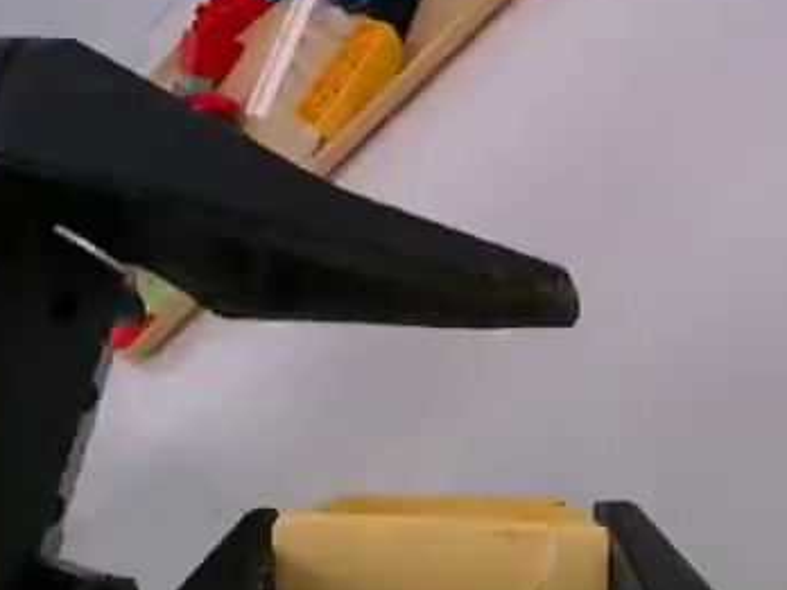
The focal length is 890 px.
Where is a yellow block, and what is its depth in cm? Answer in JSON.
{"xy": [365, 62], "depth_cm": 43.0}
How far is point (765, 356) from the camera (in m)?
0.250
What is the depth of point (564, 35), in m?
0.383
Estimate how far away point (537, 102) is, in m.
0.372
